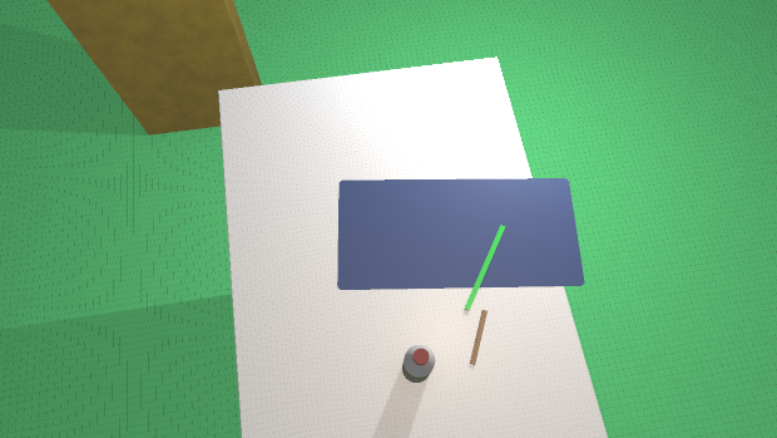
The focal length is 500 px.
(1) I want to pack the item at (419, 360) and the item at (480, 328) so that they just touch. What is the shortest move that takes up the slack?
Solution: 8.5 cm
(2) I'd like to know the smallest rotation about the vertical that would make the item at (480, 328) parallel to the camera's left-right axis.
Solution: 74°
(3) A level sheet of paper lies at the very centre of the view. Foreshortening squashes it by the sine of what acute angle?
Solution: 65°
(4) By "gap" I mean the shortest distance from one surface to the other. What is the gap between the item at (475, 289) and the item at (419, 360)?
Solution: 14.0 cm
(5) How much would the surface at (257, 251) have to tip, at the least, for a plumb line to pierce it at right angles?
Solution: 0°
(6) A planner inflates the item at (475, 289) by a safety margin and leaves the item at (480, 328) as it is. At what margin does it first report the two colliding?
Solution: 2.6 cm
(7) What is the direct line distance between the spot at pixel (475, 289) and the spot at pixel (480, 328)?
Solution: 8.9 cm
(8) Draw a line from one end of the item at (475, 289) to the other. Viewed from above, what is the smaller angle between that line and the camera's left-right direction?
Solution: 64°
